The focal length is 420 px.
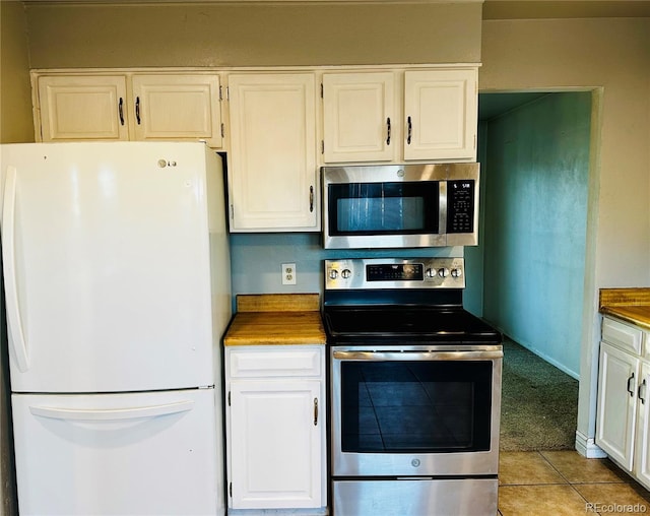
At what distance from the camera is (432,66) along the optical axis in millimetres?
2100

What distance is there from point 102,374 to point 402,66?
6.40 feet

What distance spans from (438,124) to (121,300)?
1663 millimetres

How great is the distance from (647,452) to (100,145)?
277cm

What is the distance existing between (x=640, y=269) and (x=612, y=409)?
0.80m

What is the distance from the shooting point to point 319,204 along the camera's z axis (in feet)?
7.13

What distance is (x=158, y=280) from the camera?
1.70 m

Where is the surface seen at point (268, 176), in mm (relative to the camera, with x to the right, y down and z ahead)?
(-286, -414, 2148)

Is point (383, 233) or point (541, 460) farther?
point (541, 460)

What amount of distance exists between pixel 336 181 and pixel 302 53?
66 centimetres

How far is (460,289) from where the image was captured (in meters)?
2.39

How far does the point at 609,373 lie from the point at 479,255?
314 centimetres

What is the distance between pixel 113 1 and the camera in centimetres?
202

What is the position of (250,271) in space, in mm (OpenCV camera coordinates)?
(-428, 79, 2430)

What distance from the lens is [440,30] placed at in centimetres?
208

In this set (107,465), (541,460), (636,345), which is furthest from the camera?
(541,460)

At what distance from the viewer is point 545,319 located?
407 cm

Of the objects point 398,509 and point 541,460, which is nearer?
point 398,509

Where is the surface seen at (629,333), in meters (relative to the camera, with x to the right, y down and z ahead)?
(1.54, 0.38, 2.15)

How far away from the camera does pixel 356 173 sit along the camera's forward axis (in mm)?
2053

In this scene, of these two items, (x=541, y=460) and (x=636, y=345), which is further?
(x=541, y=460)

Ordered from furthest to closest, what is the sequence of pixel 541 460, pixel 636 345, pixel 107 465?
1. pixel 541 460
2. pixel 636 345
3. pixel 107 465

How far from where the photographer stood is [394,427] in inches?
75.5
